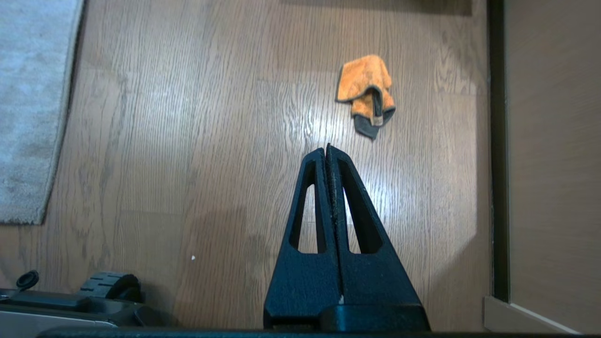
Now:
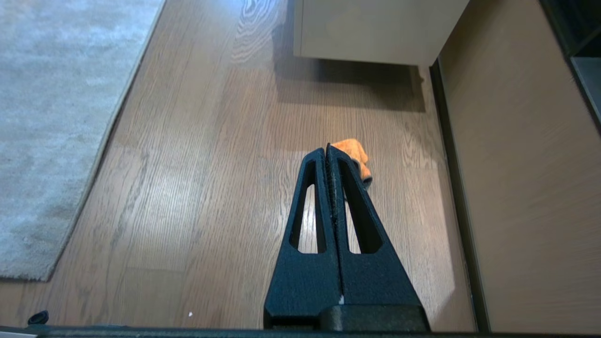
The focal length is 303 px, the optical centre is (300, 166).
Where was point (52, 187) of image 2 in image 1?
[22, 121]
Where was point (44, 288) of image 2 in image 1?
[40, 231]
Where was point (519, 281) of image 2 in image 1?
[558, 242]
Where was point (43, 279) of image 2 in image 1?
[36, 222]
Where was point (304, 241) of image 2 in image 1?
hidden
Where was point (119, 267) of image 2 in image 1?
[112, 209]
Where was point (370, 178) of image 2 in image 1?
[392, 108]
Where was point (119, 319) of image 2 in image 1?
[122, 262]
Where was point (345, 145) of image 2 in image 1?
[365, 65]
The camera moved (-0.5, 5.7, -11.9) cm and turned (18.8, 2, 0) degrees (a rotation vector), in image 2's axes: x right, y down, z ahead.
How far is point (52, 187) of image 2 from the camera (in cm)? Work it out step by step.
Match in image 1: (22, 121)
Lens distortion: small
With the camera's turn undone = (22, 121) rotated by (-18.8, -2, 0) degrees = (0, 222)
Disparity in x = 0 - 52 = -52 px
Pixels from centre = 0 - 300 = -300 px
Depth = (focal length * move right - pixels from centre * move ahead) / disparity = (303 * (-0.5) - (-300) * (-11.9)) / (-52) = (-151.5 - 3570) / (-52) = -3721.5 / (-52) = 71.6 cm
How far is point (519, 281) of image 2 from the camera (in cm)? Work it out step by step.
Match in image 1: (558, 242)
Lens distortion: too large to triangulate
Depth by eye: about 52.9 cm
